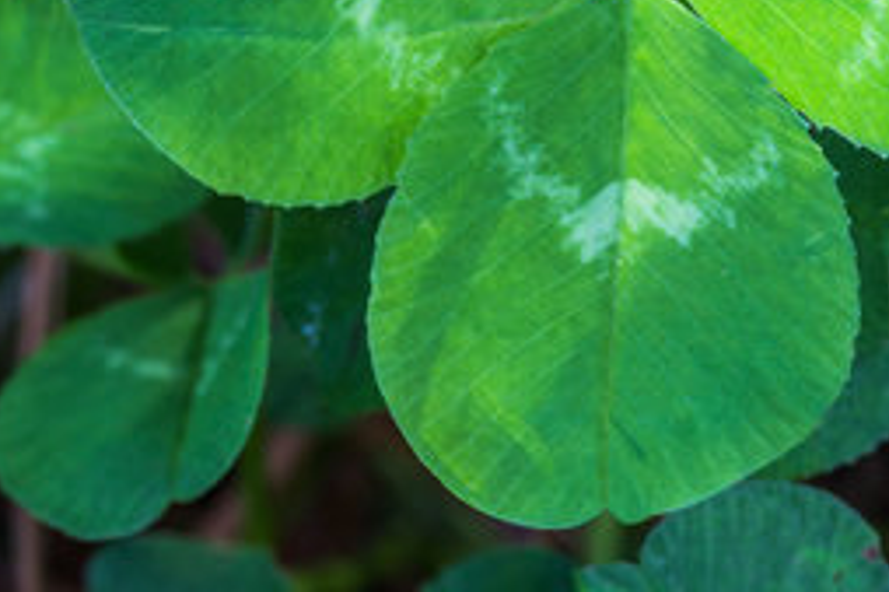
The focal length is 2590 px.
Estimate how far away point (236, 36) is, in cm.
9.5
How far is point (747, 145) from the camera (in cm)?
9.4
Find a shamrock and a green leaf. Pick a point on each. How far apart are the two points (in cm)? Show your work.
Shamrock: pixel (656, 29), depth ~ 9.6 cm
Green leaf: pixel (607, 267), depth ~ 9.4 cm
Gap in the image plane ~ 0.9 cm
Depth gap = 9.6 - 9.4 = 0.2 cm
Distance = sqrt(gap in the image plane**2 + depth gap**2) = sqrt(0.9**2 + 0.2**2) = 0.9 cm
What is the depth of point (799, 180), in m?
0.093
